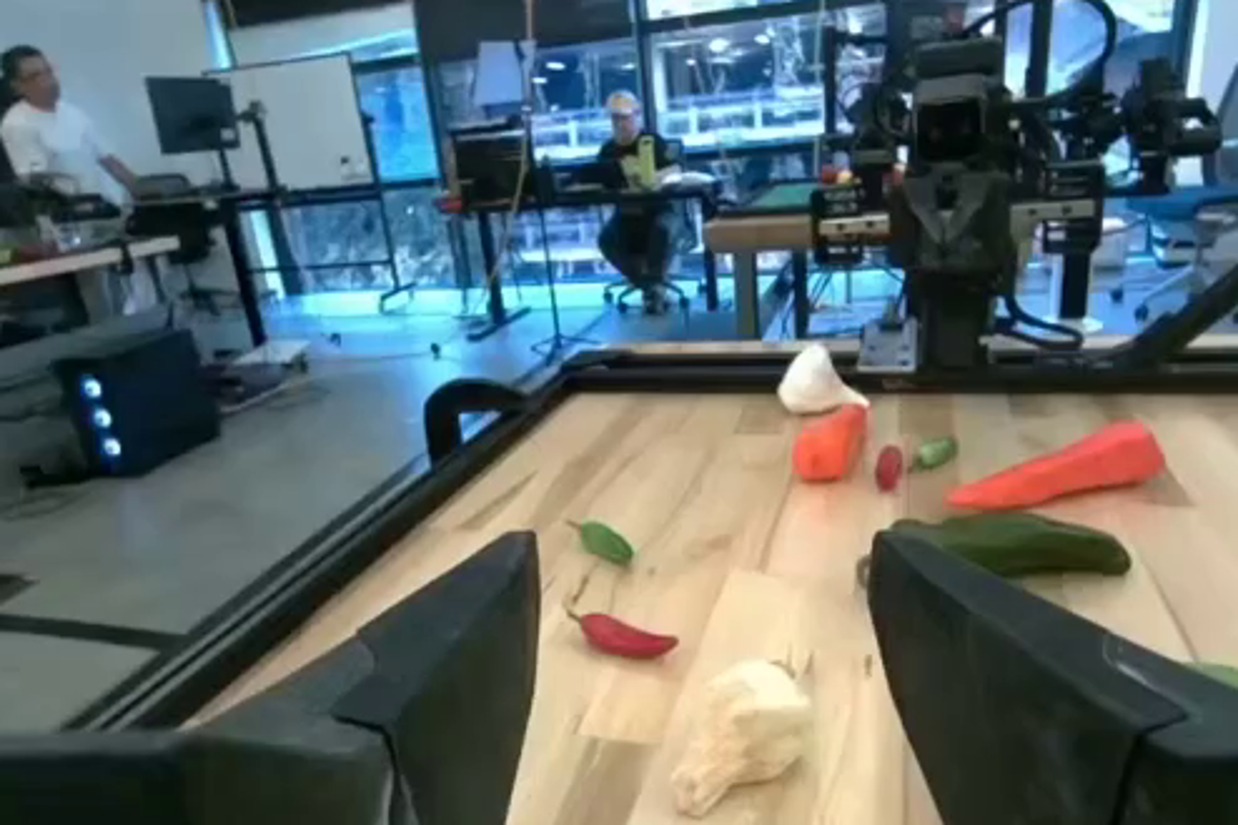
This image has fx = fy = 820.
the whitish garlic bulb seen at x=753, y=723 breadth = 0.05 meters
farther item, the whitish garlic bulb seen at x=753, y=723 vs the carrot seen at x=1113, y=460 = the carrot
